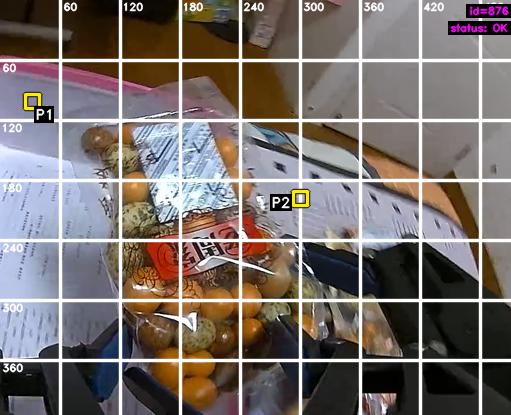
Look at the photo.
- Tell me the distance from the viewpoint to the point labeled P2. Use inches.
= 18.9
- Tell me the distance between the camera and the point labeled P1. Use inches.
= 10.9
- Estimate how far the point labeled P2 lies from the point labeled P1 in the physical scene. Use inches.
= 12.9
